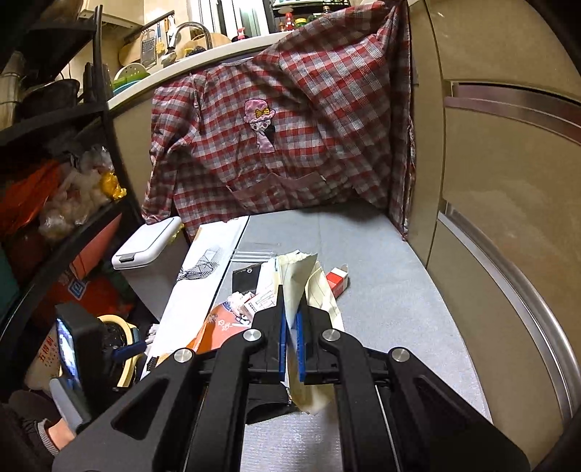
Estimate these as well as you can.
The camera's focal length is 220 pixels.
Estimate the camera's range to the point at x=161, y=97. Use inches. 19.5in
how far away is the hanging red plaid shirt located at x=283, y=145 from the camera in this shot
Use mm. 505mm
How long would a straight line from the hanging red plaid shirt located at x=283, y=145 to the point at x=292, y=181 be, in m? 0.094m
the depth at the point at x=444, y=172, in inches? 10.1in
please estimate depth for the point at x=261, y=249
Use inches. 19.5in
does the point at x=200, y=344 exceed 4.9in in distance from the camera Yes
